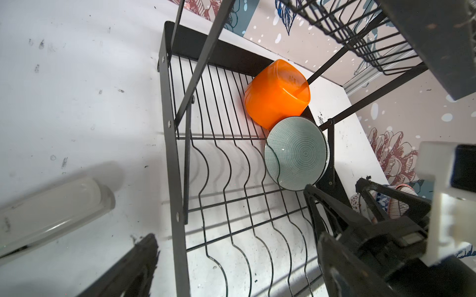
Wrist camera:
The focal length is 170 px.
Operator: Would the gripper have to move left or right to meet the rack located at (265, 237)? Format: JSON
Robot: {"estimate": "right"}
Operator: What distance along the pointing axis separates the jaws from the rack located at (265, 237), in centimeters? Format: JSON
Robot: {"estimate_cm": 10.3}
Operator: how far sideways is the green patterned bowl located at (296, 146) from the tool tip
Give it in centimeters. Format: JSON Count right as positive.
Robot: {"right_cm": 10.9}
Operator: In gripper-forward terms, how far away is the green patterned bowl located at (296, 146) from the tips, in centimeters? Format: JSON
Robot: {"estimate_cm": 20.2}
